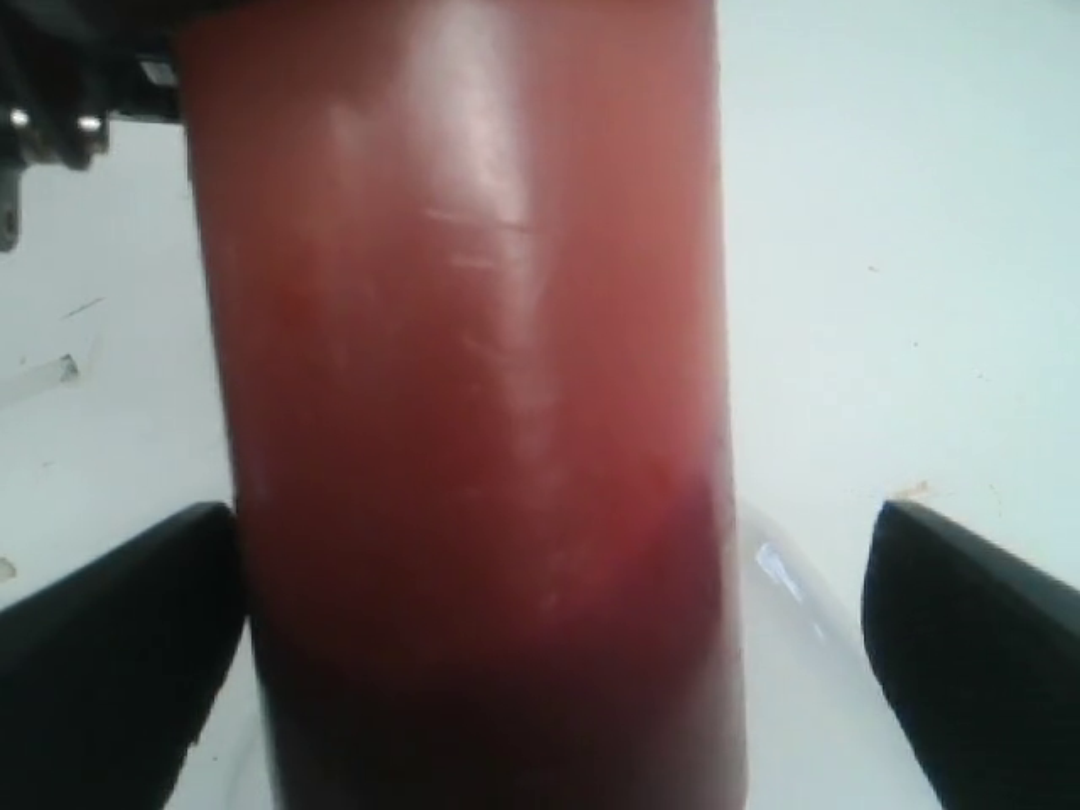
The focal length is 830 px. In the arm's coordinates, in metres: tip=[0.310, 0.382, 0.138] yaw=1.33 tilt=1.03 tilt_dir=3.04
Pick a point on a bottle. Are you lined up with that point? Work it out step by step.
Bottle: pixel (475, 421)
Spot straight below the gripper: (549, 604)
Gap right in the image ≈ 0.000 m
Gap up in the image ≈ 0.002 m
Image right, in the arm's axes = (cos(yaw), sin(yaw)) = (cos(1.33), sin(1.33)) = (0.238, 0.971)
Image up, in the arm's axes = (-sin(yaw), cos(yaw)) = (-0.971, 0.238)
Move = gap right × image right + gap up × image up = 0.000 × (0.238, 0.971) + 0.002 × (-0.971, 0.238) = (-0.002, 0.000) m
New position = tip + move = (0.310, 0.382) + (-0.002, 0.000) = (0.308, 0.382) m
Distance to move = √((-0.002)² + 0.000²) = 0.002 m
Lined up (within 0.02 m)? 0.002 < 0.02, so yes
